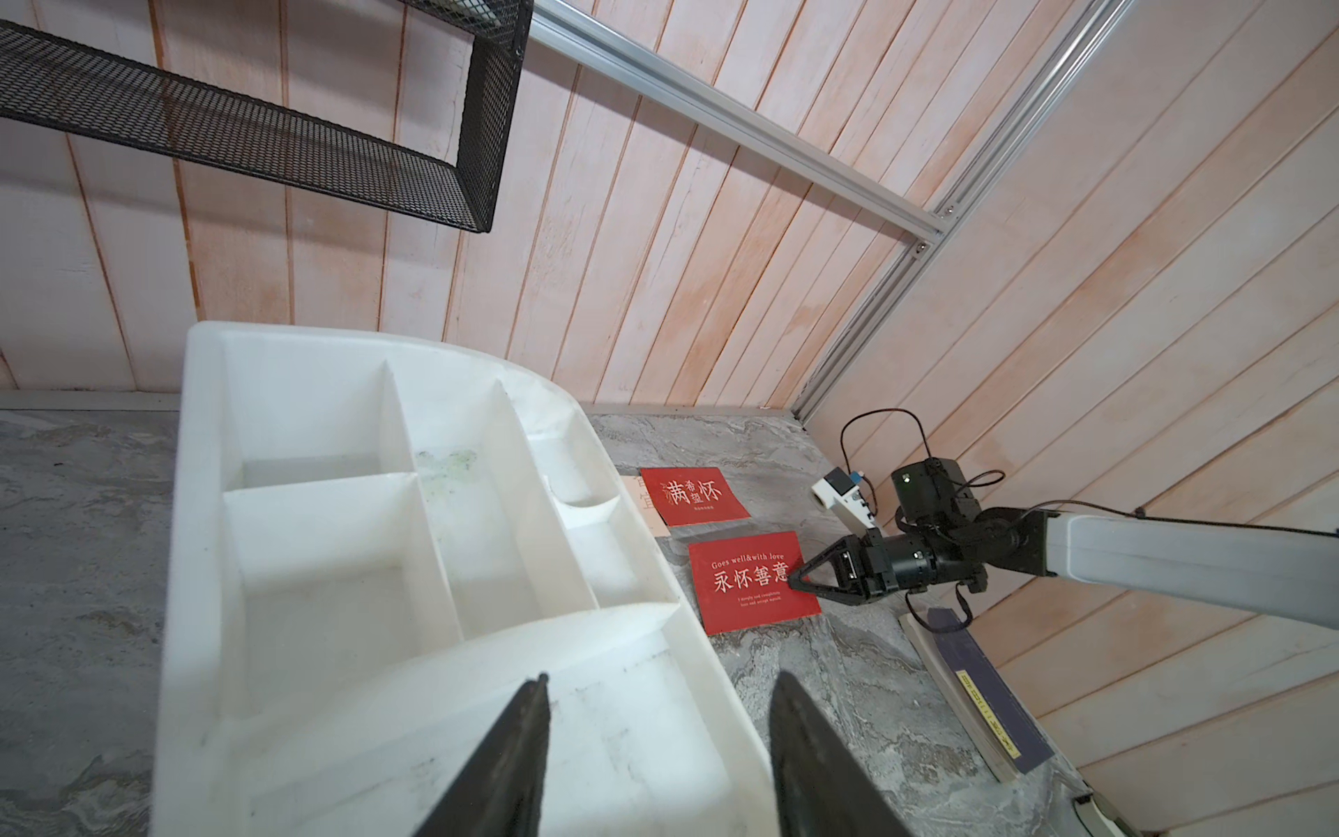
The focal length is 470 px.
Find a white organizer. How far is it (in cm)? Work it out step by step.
Position in the image: (415, 550)
Edge pixels: (169, 579), (673, 579)
Size in pixels = 673 − 169 = 504 px
True size ≈ 17.2 cm
Depth = focal length × true size ÷ size in pixels = 470 × 17.2 ÷ 504 = 16.0 cm
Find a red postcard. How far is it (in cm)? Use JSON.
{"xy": [741, 568], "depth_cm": 53.1}
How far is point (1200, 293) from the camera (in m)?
0.548
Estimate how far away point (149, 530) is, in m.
0.340
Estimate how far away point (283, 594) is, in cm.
16.7
